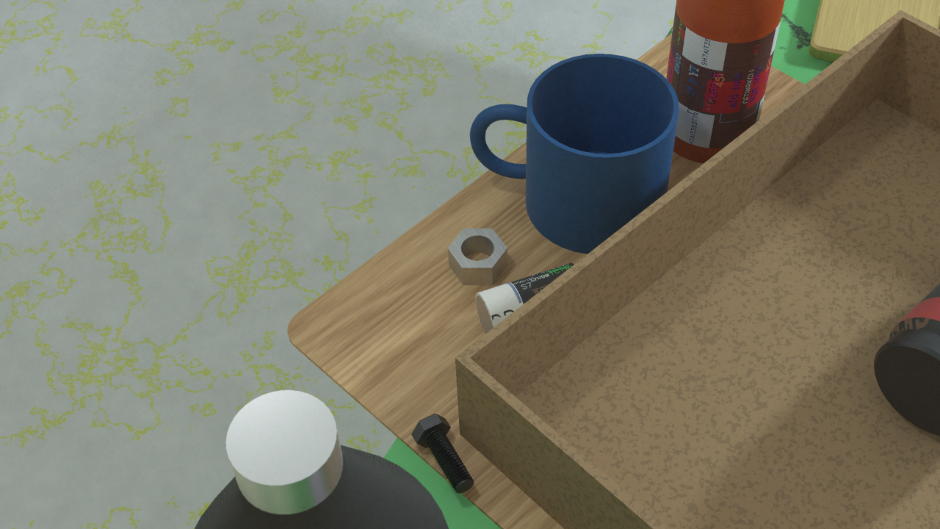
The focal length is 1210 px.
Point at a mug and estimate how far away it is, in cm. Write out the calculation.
Position in the image: (594, 123)
Endpoints: (525, 189), (666, 79)
Apparent size = √((666 − 525)² + (189 − 79)²) = 179 px
True size ≈ 11.0 cm
Depth = focal length × true size / apparent size = 1210 × 11.0 / 179 = 74.4 cm
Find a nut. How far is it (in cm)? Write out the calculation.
Position in the image: (474, 245)
Endpoints: (449, 256), (507, 256)
Apparent size = 507 − 449 = 58 px
True size ≈ 3.6 cm
Depth = focal length × true size / apparent size = 1210 × 3.6 / 58 = 75.1 cm
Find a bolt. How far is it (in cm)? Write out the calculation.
Position in the image: (443, 450)
Endpoints: (423, 419), (468, 490)
Apparent size = √((468 − 423)² + (490 − 419)²) = 84 px
True size ≈ 4.7 cm
Depth = focal length × true size / apparent size = 1210 × 4.7 / 84 = 67.7 cm
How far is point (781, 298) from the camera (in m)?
0.737
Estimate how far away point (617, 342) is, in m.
0.720
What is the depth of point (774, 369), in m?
0.704
